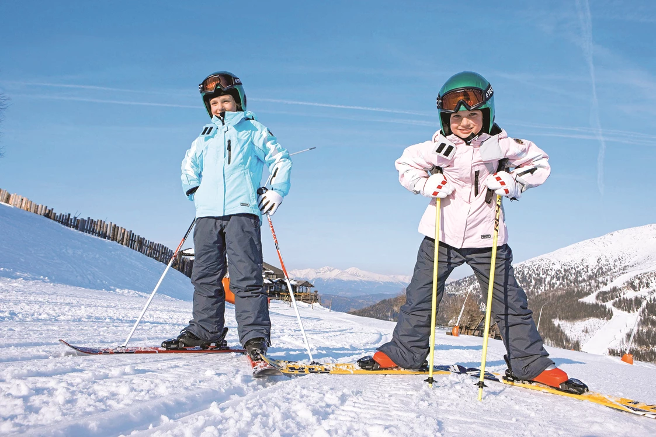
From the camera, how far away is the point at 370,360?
11.0 ft

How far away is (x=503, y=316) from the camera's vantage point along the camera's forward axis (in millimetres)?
3246

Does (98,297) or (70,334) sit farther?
(98,297)

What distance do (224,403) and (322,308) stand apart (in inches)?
1140

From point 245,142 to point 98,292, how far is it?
10104mm

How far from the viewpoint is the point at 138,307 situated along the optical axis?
28.1ft

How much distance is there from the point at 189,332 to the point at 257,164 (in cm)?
155

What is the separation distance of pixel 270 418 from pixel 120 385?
31.8 inches

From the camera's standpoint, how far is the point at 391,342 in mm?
3500

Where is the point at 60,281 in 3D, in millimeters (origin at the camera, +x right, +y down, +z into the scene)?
(-7659, 1798, 12711)

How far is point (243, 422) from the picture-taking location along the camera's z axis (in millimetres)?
1743

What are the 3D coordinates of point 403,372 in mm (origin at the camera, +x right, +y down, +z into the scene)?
(567, 1149, 3314)

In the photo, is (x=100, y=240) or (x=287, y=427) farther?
(x=100, y=240)

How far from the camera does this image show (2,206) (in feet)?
63.1

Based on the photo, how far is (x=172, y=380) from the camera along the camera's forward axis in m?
2.41

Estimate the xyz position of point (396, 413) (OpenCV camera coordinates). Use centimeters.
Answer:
(32, 92, 210)

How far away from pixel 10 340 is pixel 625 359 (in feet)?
47.2

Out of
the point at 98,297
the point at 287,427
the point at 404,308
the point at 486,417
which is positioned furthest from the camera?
the point at 98,297

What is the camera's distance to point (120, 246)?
2188 centimetres

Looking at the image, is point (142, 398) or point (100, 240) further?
point (100, 240)

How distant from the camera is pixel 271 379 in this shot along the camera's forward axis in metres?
2.79

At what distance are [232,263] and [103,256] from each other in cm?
1701

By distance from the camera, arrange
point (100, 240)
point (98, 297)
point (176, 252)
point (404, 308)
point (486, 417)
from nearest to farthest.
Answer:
point (486, 417), point (404, 308), point (176, 252), point (98, 297), point (100, 240)
